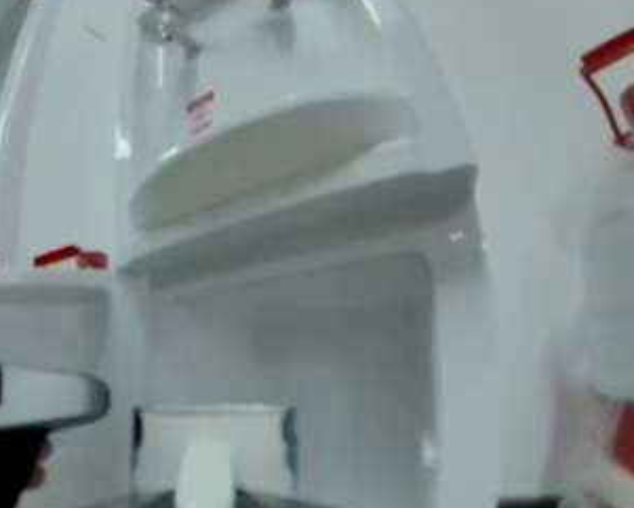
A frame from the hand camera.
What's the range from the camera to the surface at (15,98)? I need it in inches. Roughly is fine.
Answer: Relative to the camera, the surface at (15,98) sits at a depth of 21 inches.
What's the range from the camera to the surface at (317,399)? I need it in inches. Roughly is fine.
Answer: Relative to the camera, the surface at (317,399) sits at a depth of 14 inches.
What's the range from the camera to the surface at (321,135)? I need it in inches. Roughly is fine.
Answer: Relative to the camera, the surface at (321,135) sits at a depth of 8 inches.
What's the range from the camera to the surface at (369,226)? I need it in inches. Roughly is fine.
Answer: Relative to the camera, the surface at (369,226) sits at a depth of 9 inches.
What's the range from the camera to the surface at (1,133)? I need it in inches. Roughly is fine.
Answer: Relative to the camera, the surface at (1,133) sits at a depth of 19 inches.
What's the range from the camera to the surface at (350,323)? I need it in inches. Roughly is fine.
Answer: Relative to the camera, the surface at (350,323) sits at a depth of 15 inches.
